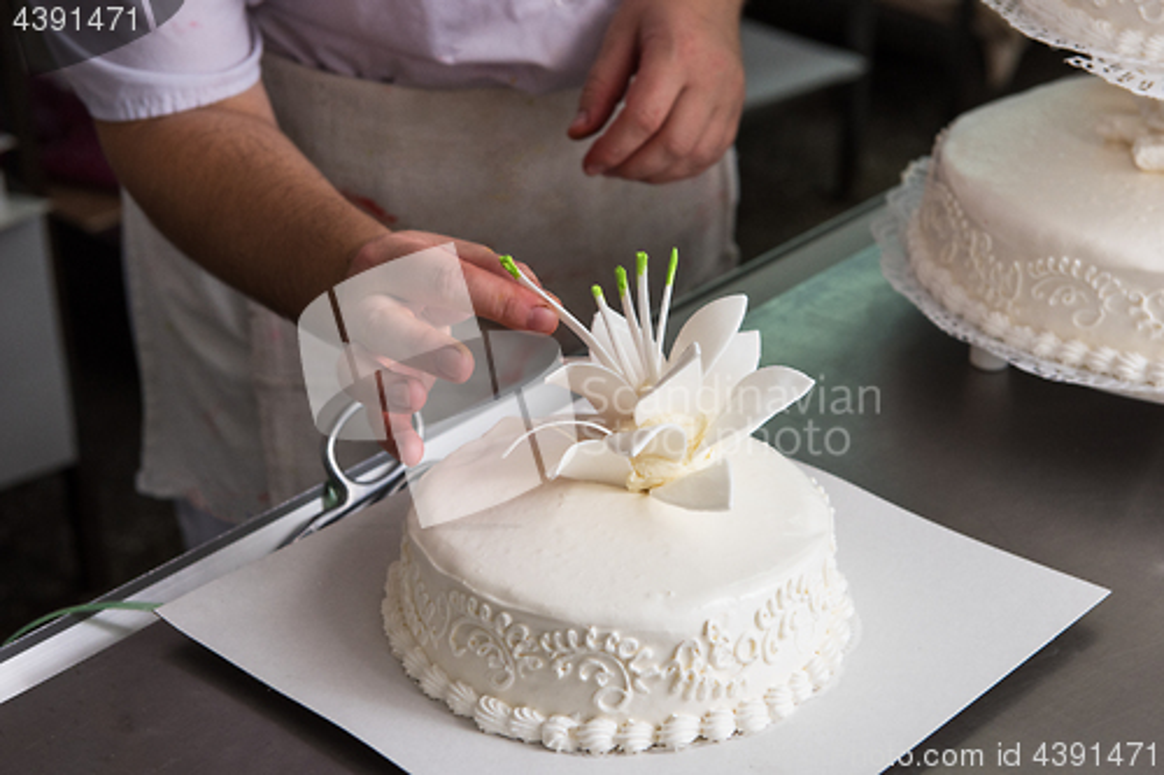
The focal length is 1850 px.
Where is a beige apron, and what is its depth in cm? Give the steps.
Location: (420, 187)
Edge pixels: (145, 392), (732, 159)
Apparent size = sqrt((732 - 145)^2 + (392 - 159)^2) = 632 px
Physical size ≈ 48.2 cm
Distance from the camera = focal length * physical size / apparent size = 1850 * 48.2 / 632 = 141.1 cm
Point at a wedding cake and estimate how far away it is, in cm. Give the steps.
Location: (627, 550)
Edge pixels: (455, 713), (808, 382)
Apparent size = sqrt((808 - 455)^2 + (713 - 382)^2) = 484 px
Physical size ≈ 24.3 cm
Distance from the camera = focal length * physical size / apparent size = 1850 * 24.3 / 484 = 92.9 cm
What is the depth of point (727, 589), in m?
0.90
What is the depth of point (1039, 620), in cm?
97.3
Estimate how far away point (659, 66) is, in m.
1.24
